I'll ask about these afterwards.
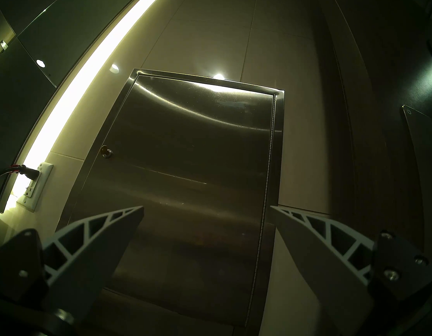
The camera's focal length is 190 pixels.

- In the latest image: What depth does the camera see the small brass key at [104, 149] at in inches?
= 15.8
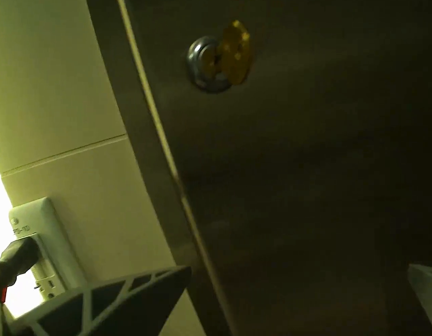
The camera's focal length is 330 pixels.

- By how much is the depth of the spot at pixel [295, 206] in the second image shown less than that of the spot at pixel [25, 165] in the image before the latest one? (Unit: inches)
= 2.2
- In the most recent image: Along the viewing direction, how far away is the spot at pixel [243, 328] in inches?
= 13.8
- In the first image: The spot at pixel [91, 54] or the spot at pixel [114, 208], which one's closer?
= spot at pixel [114, 208]
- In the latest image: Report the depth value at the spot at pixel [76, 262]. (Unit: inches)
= 12.7
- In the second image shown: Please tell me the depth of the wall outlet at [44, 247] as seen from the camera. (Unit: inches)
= 12.2
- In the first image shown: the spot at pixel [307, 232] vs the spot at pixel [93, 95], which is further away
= spot at pixel [93, 95]
